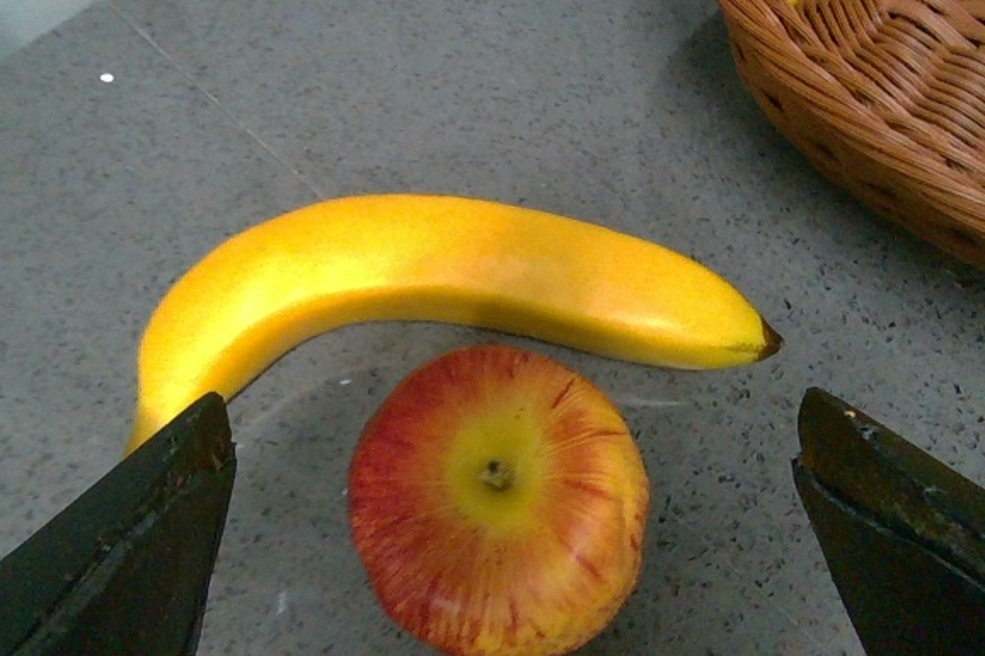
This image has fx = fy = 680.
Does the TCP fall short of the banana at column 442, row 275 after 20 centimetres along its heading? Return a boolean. false
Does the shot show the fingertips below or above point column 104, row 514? above
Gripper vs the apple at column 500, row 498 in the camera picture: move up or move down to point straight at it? down
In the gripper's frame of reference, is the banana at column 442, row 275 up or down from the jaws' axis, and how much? down 3.6 centimetres
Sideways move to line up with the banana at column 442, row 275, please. left 0.8 centimetres
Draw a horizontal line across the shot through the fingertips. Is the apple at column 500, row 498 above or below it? below
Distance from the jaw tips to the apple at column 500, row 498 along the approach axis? 1.8 centimetres
